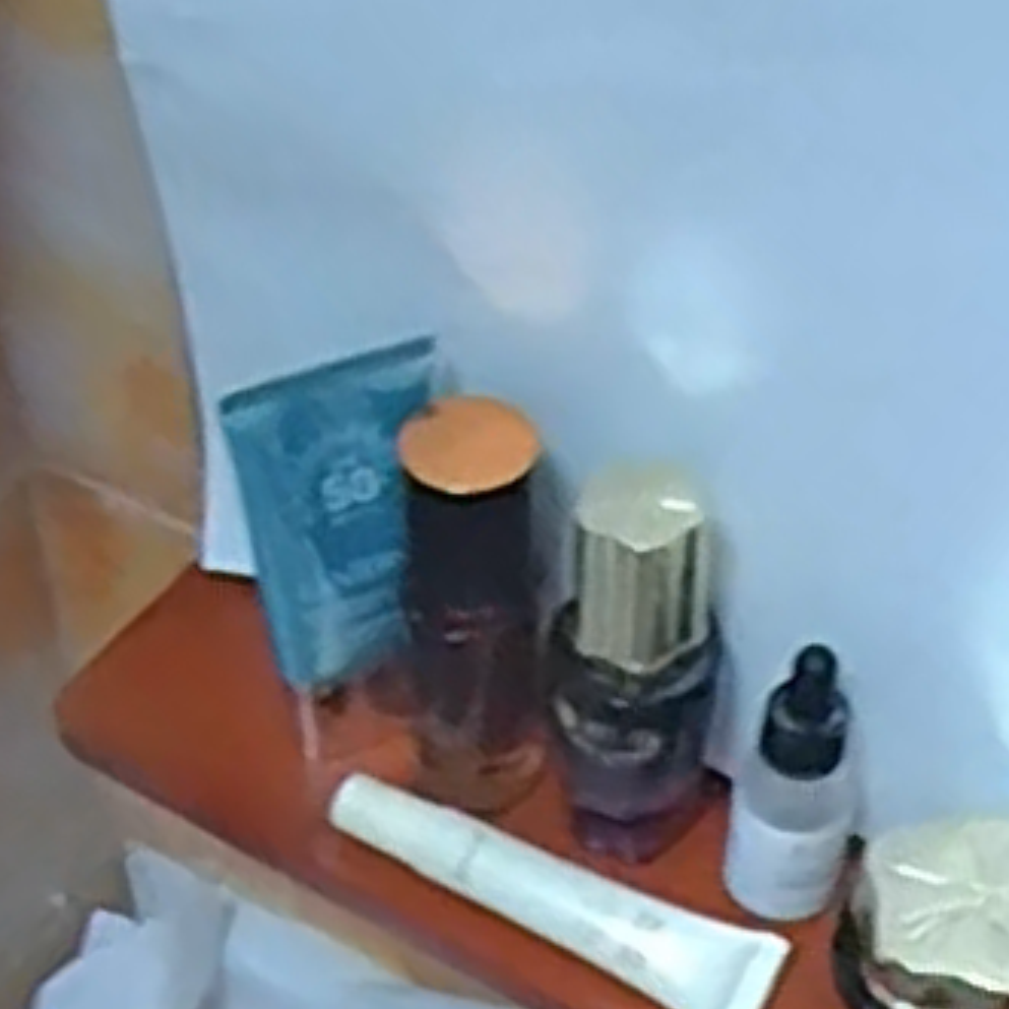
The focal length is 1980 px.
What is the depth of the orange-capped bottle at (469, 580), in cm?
50.3
